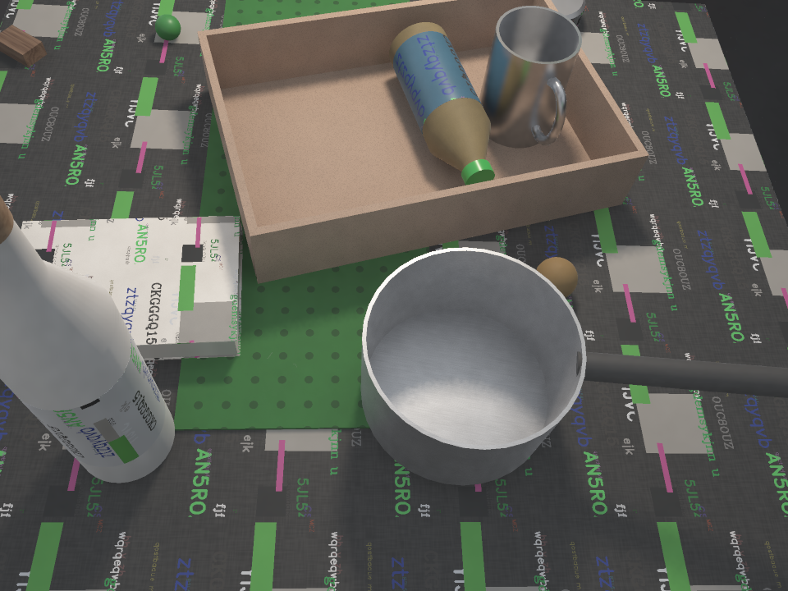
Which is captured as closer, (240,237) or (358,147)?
(240,237)

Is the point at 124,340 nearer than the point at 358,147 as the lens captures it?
Yes

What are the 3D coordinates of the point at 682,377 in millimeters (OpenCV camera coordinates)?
(211, 60, 527)

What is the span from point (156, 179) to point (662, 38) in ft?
2.068

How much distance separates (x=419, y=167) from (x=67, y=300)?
43.2 cm

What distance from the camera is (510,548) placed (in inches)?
22.07

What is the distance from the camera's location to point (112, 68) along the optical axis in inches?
31.27

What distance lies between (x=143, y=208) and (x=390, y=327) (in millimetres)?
273

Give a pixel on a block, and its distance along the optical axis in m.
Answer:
[21, 46], 0.777 m

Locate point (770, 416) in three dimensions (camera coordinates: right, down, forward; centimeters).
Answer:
(33.3, 10.7, 63.6)

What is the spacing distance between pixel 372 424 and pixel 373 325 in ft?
0.265

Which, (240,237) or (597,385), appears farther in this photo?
(240,237)

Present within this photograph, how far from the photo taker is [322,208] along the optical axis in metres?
0.709

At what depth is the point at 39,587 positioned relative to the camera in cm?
52.1

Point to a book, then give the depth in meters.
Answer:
(158, 277), 0.625 meters

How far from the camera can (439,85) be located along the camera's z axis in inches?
28.26

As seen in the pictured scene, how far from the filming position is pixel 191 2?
0.860m

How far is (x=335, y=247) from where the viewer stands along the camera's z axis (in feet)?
2.137

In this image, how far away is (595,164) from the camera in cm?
67.0
